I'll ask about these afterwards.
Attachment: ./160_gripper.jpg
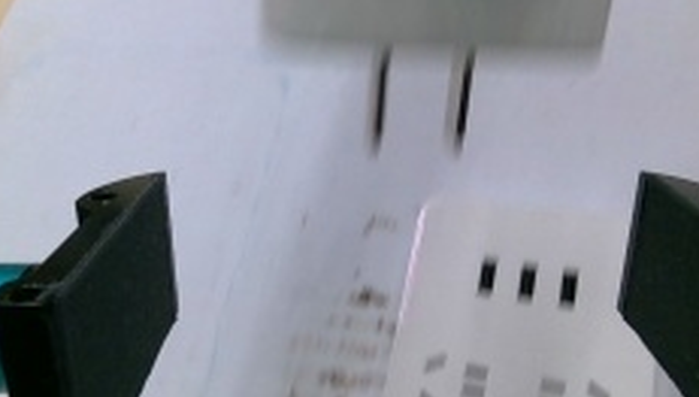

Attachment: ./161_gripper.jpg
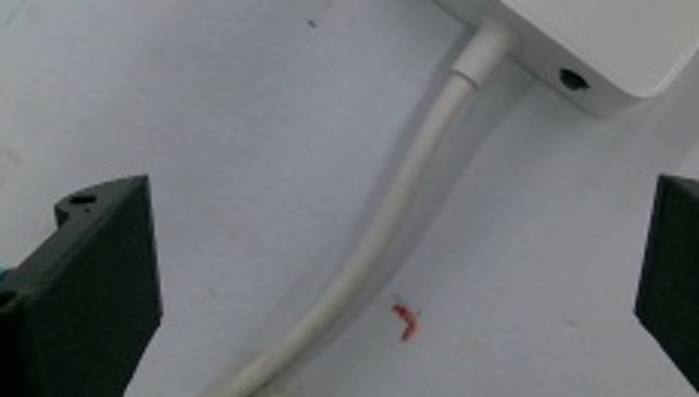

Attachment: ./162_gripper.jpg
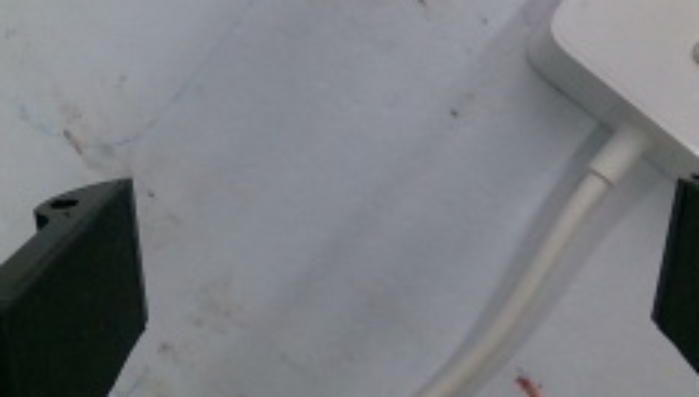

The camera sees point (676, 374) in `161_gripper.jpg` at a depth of 19.4 cm.
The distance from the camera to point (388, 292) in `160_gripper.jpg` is 27.1 cm.
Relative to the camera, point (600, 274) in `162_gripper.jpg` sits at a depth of 21.0 cm.
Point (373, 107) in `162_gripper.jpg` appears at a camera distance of 21.7 cm.
